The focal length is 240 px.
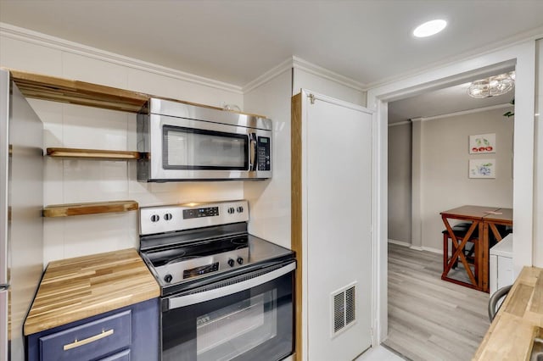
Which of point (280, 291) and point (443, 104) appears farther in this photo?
point (443, 104)

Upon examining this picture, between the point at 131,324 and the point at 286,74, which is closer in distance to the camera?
the point at 131,324

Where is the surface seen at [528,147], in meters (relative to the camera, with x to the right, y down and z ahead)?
(1.41, -0.18, 1.34)

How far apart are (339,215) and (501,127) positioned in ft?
12.2

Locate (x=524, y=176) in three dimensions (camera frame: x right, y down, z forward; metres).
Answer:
(1.41, -0.02, 1.36)

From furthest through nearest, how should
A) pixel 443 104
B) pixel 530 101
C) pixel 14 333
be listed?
pixel 443 104
pixel 530 101
pixel 14 333

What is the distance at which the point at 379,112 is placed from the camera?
206 centimetres

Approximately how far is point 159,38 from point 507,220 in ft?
12.9

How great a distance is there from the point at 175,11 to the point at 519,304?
1993 millimetres

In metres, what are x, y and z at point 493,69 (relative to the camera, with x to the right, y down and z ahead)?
(1.37, -0.69, 1.51)

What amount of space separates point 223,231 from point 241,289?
67cm

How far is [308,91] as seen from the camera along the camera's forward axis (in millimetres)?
1526

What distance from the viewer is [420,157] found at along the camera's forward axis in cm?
451

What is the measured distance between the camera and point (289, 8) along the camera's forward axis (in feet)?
3.75

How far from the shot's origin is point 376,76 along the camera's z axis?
6.31ft

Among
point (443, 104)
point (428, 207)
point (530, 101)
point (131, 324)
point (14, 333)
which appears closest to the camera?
point (14, 333)

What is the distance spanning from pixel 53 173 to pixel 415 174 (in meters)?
5.04

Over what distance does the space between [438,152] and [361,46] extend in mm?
3742

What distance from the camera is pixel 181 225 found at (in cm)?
174

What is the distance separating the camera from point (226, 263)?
1423 millimetres

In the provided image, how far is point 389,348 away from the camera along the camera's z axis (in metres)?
2.03

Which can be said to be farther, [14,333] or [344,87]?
[344,87]

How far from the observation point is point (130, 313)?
1069mm
